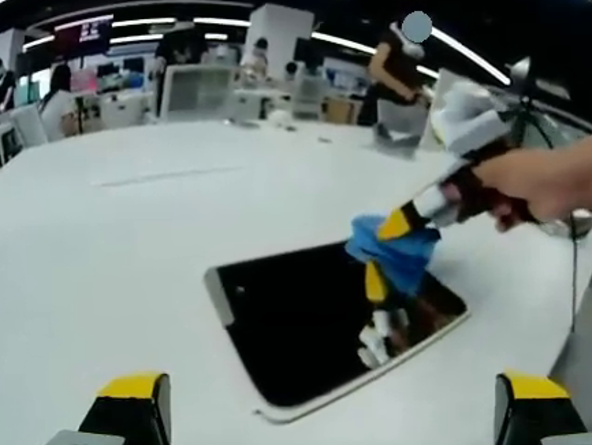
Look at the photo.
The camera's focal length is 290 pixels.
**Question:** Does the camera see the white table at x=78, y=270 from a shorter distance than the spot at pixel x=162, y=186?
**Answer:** yes

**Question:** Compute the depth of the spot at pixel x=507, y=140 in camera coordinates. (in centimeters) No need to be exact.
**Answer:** ~23 cm

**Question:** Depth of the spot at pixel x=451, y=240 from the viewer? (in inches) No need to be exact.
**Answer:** ~16 in

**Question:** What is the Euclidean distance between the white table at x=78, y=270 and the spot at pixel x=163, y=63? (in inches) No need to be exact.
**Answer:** ~90 in

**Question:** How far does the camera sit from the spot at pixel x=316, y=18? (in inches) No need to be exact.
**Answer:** ~196 in

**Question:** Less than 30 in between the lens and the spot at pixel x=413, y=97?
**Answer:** no

